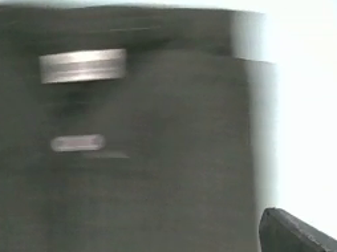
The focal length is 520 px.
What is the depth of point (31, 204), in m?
0.37
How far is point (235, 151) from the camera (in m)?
0.38
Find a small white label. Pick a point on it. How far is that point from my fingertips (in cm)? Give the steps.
Where the fingertips would meet: pixel (106, 214), depth ~ 14.9 cm
Small white label: pixel (81, 68), depth ~ 36.8 cm
Ahead = object depth - fingertip depth = 36.8 - 14.9 = 21.9 cm
Right of the fingertips ~ -2.0 cm
Down from the fingertips ~ -7.8 cm
Straight-line distance = sqrt(ahead**2 + right**2 + down**2) = sqrt(21.9**2 + (-2.0)**2 + (-7.8)**2) = 23.3 cm
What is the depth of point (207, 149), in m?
0.37
